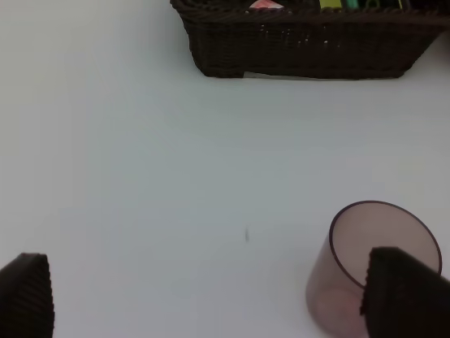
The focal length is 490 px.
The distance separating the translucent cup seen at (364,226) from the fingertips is 0.242m.
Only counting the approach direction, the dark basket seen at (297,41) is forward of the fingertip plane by 0.394m.
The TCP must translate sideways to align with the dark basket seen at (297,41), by 0.102m to the right.
